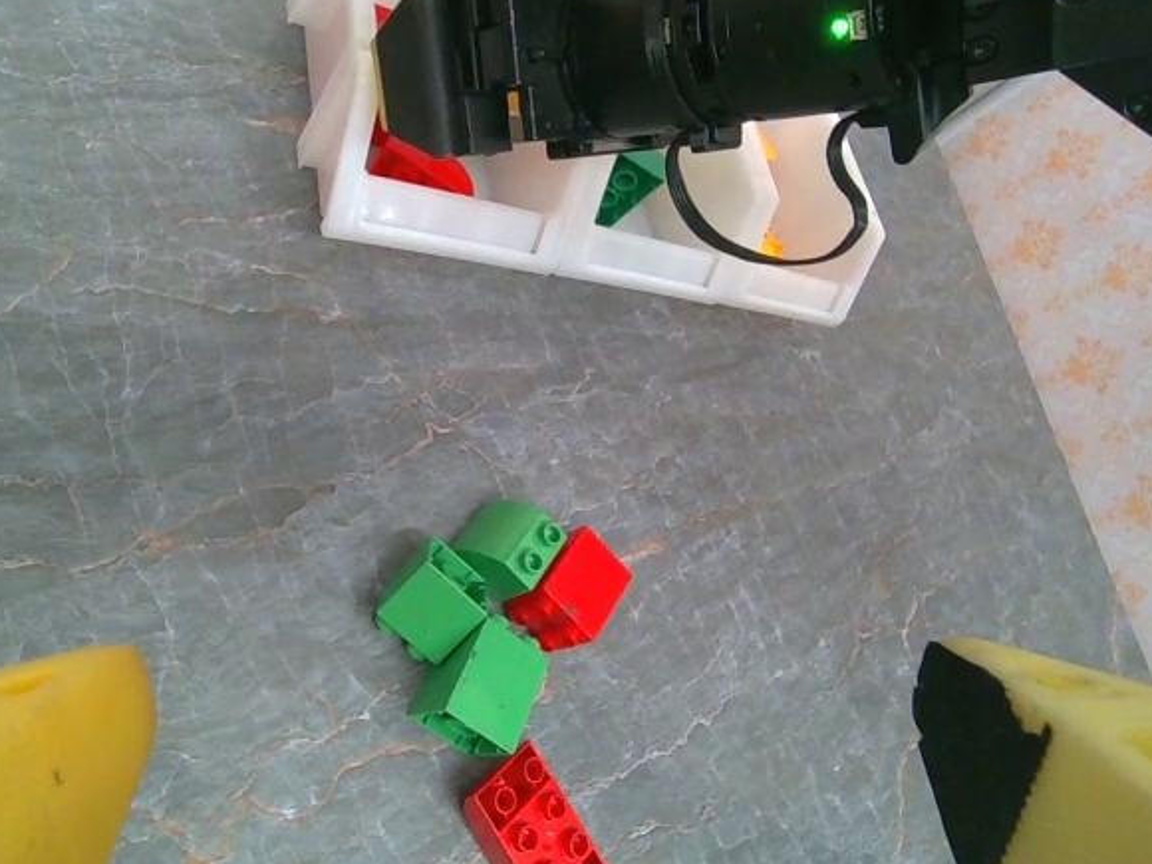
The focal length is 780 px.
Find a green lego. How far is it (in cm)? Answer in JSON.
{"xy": [477, 698], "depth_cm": 28.0}
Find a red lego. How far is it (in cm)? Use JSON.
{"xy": [565, 610], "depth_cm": 31.4}
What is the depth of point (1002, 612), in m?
0.552
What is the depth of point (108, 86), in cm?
33.0
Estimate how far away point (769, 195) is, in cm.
43.1
